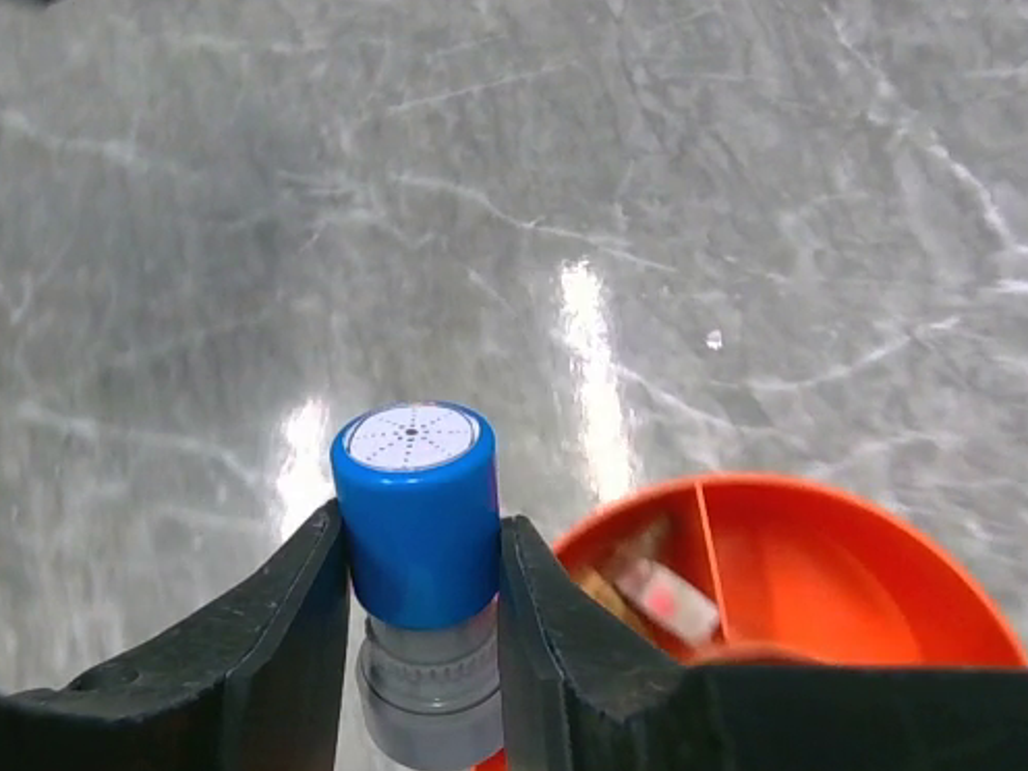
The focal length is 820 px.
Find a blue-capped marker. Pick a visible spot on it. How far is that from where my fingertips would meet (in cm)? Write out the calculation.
Where the fingertips would meet: at (423, 530), depth ≈ 14.9 cm
Blue-capped marker: at (417, 463), depth ≈ 13.1 cm
Ahead = object depth − fingertip depth = 13.1 − 14.9 = -1.8 cm
Right of the fingertips ≈ 0.0 cm
Down from the fingertips ≈ -1.3 cm
Distance = √(ahead² + right² + down²) = √((-1.8)² + 0.0² + (-1.3)²) = 2.2 cm
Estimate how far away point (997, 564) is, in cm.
29.8
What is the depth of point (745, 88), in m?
0.351
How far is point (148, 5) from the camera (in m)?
0.409
